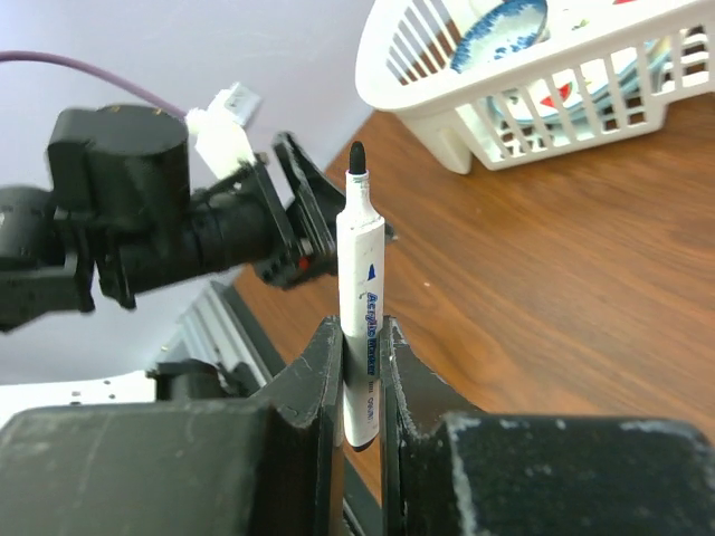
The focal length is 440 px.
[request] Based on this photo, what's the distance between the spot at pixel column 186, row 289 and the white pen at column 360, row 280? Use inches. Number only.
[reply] 26.8
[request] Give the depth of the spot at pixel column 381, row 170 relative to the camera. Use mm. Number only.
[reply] 631
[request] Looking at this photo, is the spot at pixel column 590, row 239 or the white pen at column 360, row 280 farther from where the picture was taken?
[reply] spot at pixel column 590, row 239
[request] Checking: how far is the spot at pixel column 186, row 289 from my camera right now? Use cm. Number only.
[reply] 73.1
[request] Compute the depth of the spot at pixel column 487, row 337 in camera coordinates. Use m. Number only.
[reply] 0.430
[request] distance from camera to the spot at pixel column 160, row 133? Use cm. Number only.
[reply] 24.9
